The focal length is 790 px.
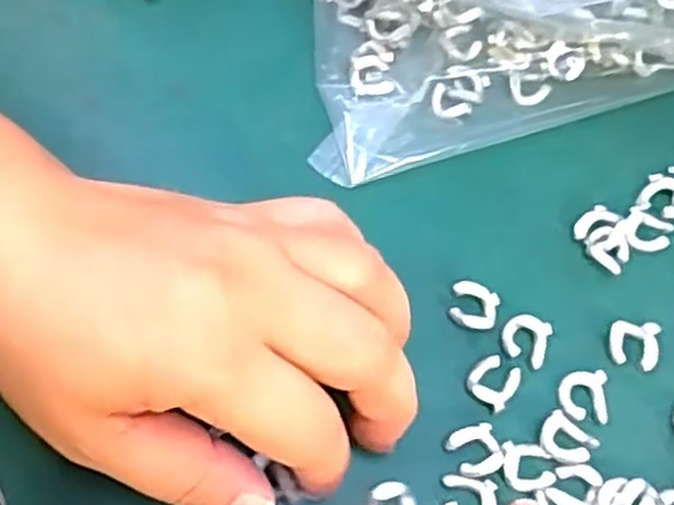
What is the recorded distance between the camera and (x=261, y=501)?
21.0 centimetres

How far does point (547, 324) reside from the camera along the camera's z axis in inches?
10.18

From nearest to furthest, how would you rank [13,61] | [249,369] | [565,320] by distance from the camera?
[249,369] < [565,320] < [13,61]

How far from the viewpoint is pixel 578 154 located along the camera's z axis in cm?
28.7

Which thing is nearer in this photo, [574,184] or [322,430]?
[322,430]

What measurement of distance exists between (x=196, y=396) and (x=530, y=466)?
0.113 meters

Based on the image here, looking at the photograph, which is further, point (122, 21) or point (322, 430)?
point (122, 21)

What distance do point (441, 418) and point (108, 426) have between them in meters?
0.104

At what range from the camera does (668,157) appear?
289 mm

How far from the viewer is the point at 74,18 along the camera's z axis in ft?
0.987

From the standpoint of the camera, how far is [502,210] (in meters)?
0.276

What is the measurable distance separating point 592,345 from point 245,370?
0.130m

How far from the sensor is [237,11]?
0.305m

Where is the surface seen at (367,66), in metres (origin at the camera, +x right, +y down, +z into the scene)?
(0.011, -0.069, 0.293)

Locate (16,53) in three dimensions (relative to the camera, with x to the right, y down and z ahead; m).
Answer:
(-0.121, -0.075, 0.291)

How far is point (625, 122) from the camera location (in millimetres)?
294

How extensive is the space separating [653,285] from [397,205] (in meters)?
0.090

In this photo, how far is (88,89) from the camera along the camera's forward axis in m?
0.287

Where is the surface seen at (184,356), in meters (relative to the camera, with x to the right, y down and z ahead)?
(-0.035, 0.024, 0.180)

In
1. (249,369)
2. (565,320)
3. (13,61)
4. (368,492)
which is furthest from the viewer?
(13,61)

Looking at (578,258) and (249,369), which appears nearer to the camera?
(249,369)

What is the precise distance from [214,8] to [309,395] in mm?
176

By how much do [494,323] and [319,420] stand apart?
0.276ft
